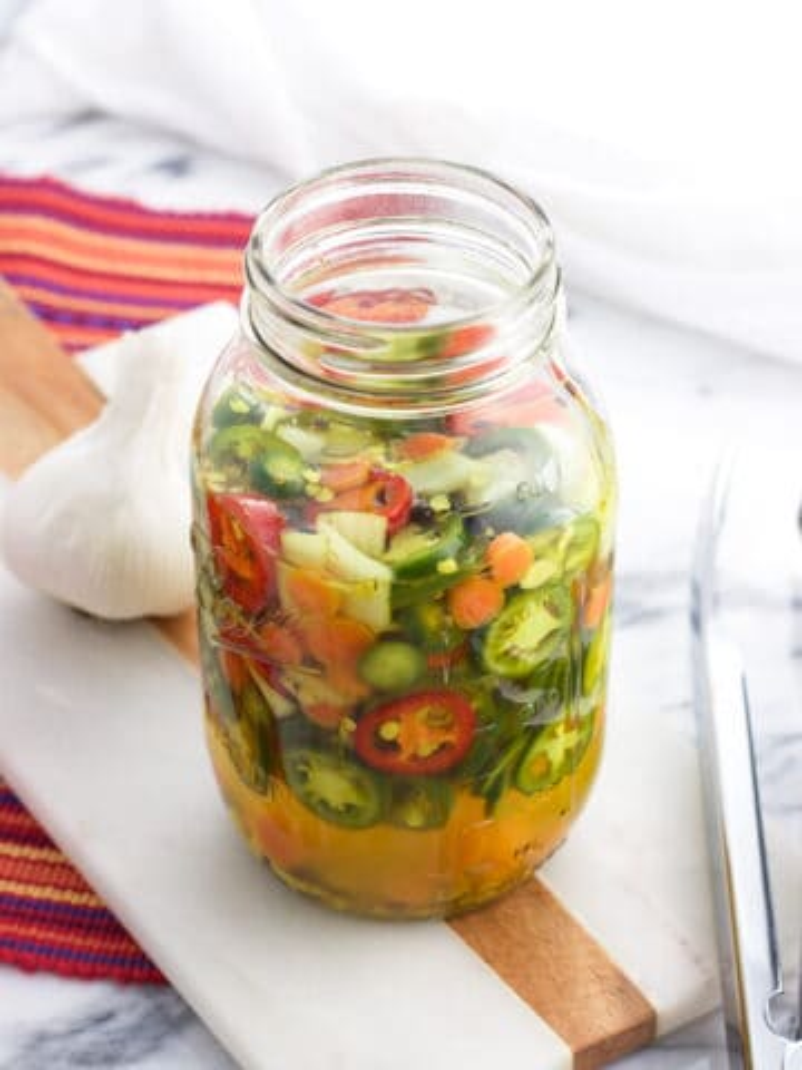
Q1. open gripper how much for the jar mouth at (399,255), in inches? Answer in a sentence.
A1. The true width of the jar mouth at (399,255) is 2.7 in.

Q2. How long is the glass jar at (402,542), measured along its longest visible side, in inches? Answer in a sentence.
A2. Lengthwise, the glass jar at (402,542) comes in at around 6.5 in.

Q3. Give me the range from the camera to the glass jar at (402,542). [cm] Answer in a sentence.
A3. From the viewpoint of this photo, the glass jar at (402,542) is 72.7 cm away.

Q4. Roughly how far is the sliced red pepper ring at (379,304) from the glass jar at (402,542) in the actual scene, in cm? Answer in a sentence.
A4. Measured in 3D, the distance from the sliced red pepper ring at (379,304) to the glass jar at (402,542) is 8.4 cm.

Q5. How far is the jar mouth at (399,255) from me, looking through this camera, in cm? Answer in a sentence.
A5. The range from the camera to the jar mouth at (399,255) is 78.7 cm.

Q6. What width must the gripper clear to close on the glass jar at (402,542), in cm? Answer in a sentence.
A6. Measured across, the glass jar at (402,542) comes to 9.1 cm.

